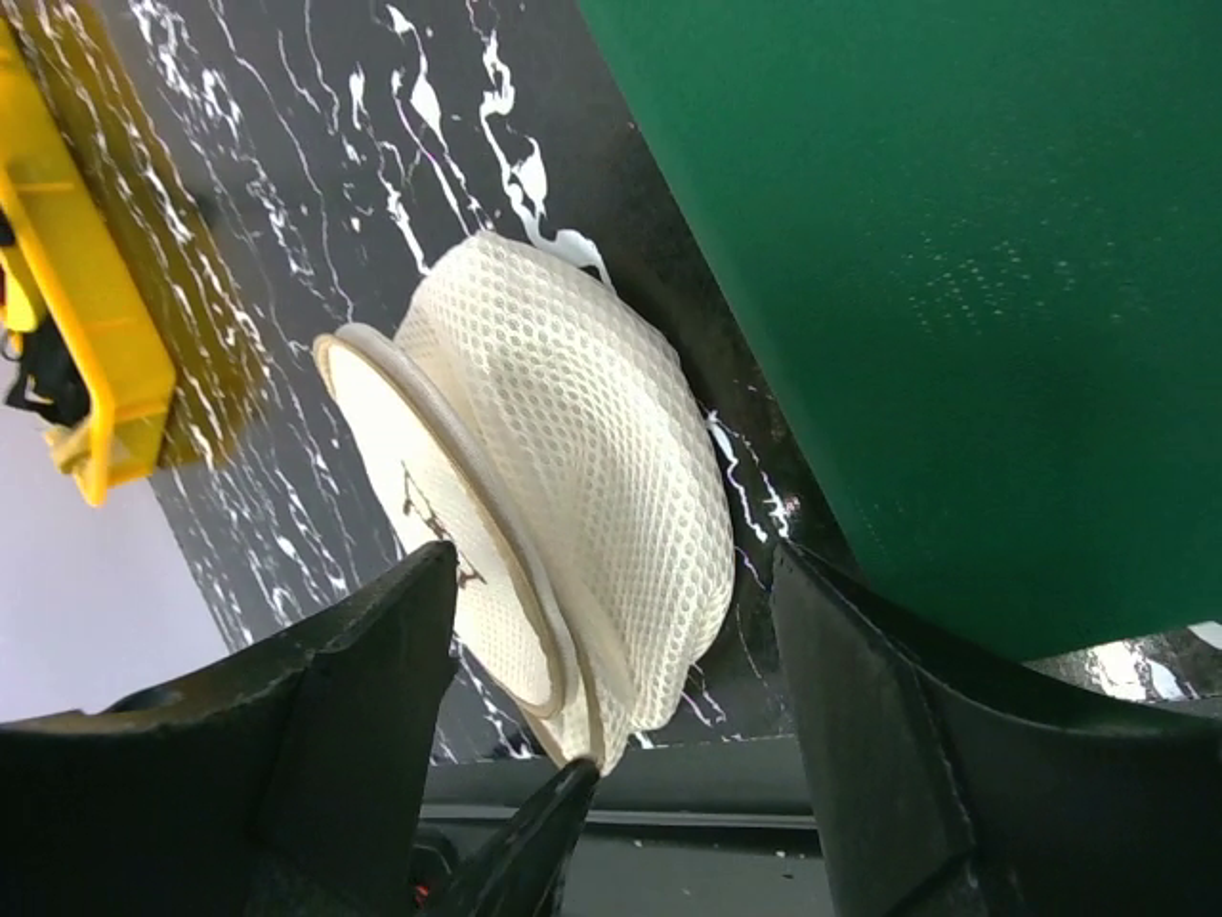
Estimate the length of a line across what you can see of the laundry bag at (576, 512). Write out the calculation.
Real size ≈ 15.4 cm
Opposite edges: (433, 269), (682, 692)
Apparent size = sqrt((682 - 433)^2 + (692 - 269)^2) = 491 px
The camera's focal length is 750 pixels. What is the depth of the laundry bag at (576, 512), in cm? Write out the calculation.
Depth = focal length * real size / apparent size = 750 * 15.4 / 491 = 23.5 cm
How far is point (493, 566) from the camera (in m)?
0.245
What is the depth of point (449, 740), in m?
0.441
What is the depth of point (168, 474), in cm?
71.4
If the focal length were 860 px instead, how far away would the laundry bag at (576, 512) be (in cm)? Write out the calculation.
Depth = focal length * real size / apparent size = 860 * 15.4 / 491 = 27.0 cm
